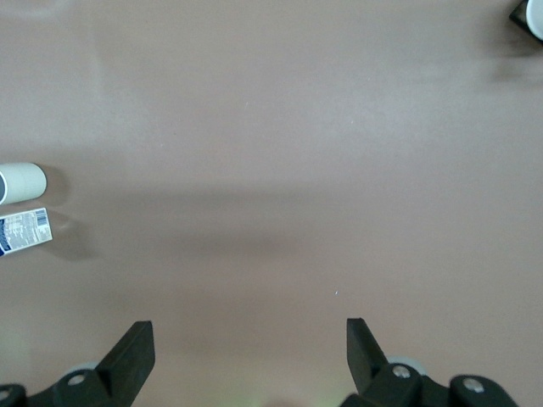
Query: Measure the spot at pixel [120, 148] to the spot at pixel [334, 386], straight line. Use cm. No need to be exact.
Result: 66 cm
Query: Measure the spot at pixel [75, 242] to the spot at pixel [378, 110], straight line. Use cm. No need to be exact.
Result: 68 cm
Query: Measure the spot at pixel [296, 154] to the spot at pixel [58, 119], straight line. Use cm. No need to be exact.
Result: 49 cm
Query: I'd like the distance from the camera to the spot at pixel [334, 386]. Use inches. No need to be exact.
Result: 27 in
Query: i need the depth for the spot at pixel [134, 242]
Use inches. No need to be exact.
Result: 27 in
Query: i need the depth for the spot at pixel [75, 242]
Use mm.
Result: 710 mm
